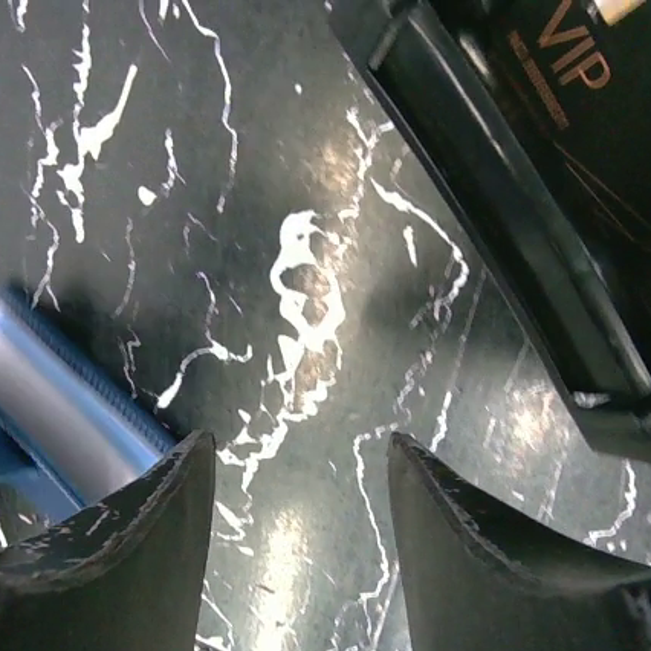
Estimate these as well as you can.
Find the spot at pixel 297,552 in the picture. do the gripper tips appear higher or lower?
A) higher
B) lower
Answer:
A) higher
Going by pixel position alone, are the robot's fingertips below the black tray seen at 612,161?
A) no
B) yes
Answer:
B) yes
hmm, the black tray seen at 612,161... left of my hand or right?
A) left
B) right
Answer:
B) right
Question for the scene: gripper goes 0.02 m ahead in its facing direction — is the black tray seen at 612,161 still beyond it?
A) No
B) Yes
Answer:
B) Yes
